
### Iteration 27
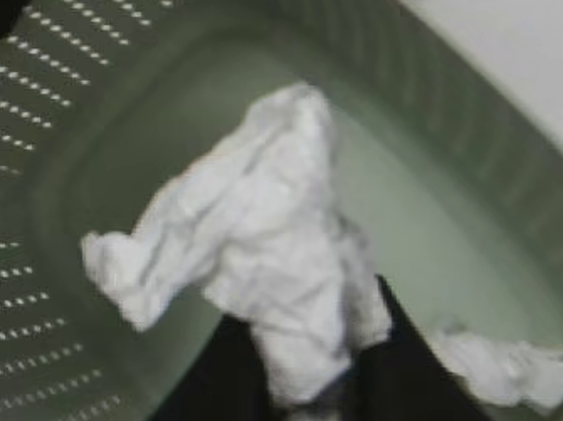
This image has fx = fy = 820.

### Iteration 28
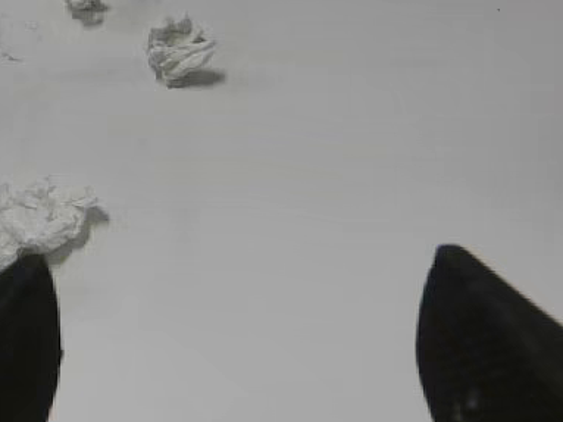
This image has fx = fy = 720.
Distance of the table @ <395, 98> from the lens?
17.3 inches

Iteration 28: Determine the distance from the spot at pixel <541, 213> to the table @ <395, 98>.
4.2 inches

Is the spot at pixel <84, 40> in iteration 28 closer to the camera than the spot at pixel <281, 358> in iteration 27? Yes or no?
no

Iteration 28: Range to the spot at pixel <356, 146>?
16.3 inches

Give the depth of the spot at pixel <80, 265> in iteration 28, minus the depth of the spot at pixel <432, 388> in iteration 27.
10.3 inches

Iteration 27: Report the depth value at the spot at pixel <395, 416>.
3.3 inches

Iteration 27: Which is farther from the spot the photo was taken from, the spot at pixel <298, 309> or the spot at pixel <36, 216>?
the spot at pixel <36, 216>

